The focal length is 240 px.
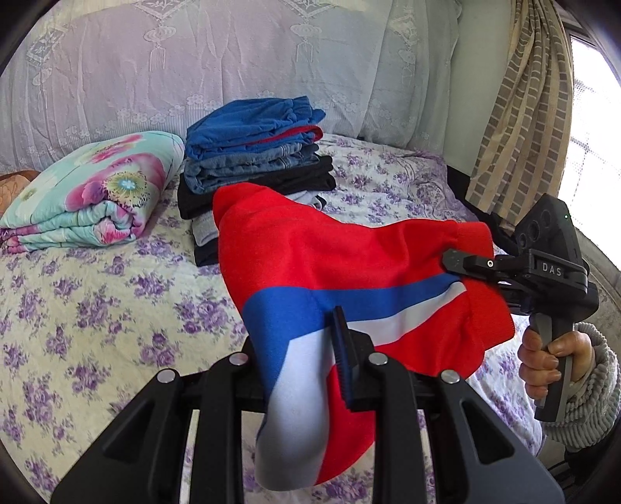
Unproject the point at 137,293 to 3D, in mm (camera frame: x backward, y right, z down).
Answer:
(-252, -220, 51)

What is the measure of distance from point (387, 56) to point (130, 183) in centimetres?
86.2

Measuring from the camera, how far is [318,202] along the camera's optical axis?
0.446 meters

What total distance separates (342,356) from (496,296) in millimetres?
147

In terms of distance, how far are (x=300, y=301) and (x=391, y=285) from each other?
0.252 ft

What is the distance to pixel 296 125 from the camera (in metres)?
0.337

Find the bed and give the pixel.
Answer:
(97, 310)

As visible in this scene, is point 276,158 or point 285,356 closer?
point 285,356

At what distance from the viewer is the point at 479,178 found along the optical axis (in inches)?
24.61

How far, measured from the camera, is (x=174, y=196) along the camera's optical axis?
1.652 ft

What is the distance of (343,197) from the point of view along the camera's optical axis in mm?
651

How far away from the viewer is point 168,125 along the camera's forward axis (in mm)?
546

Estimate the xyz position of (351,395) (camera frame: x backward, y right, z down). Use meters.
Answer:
(-0.064, 0.014, 0.044)

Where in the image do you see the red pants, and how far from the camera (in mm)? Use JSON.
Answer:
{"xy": [329, 256], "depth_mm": 148}

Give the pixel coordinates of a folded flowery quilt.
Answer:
(89, 194)

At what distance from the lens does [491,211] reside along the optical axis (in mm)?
687

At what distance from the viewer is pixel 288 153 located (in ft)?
1.189

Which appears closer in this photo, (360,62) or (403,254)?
(403,254)

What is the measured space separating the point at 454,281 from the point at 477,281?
21mm

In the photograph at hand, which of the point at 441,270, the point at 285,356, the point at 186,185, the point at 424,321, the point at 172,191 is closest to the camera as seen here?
the point at 285,356
